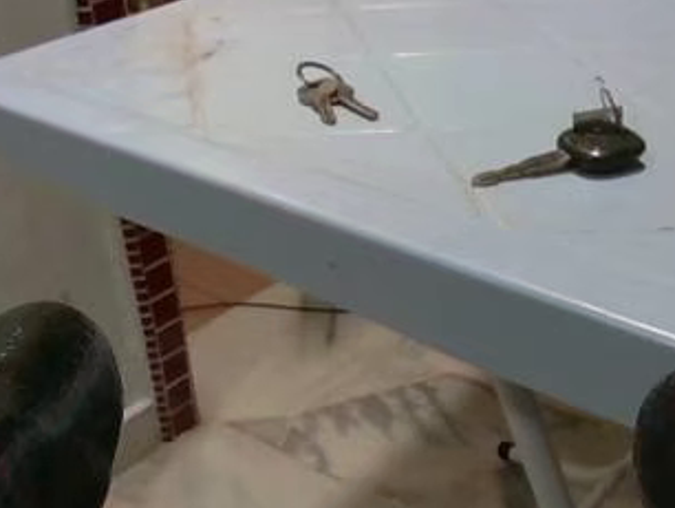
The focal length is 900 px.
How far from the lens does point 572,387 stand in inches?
12.98

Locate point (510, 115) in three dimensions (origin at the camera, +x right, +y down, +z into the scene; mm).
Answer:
(89, -71, 472)

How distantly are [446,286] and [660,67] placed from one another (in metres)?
0.256

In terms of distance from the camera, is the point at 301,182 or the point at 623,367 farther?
the point at 301,182

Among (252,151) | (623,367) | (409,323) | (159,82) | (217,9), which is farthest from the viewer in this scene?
(217,9)

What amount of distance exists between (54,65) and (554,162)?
0.331 m

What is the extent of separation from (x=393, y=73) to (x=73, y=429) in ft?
1.534

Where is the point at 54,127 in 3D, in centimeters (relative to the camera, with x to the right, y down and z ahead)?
(-15.4, -6.8, 49.2)

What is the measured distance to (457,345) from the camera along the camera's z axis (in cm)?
35.9

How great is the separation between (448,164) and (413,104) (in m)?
0.077

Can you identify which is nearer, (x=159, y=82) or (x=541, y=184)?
(x=541, y=184)

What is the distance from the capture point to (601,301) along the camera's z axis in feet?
1.043

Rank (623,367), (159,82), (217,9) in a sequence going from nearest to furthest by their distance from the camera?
(623,367) < (159,82) < (217,9)

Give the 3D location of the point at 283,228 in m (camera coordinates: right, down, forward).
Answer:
(-0.024, -0.011, 0.401)

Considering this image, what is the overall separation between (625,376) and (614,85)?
0.788 feet

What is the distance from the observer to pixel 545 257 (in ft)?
1.135

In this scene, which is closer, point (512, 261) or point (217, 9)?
point (512, 261)

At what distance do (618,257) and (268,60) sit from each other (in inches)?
11.50

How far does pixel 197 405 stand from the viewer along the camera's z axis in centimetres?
140.8

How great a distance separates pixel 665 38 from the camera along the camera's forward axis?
57.3 cm

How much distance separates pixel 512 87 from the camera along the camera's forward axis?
0.507 metres

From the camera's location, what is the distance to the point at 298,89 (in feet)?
1.697

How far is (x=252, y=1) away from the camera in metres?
0.690
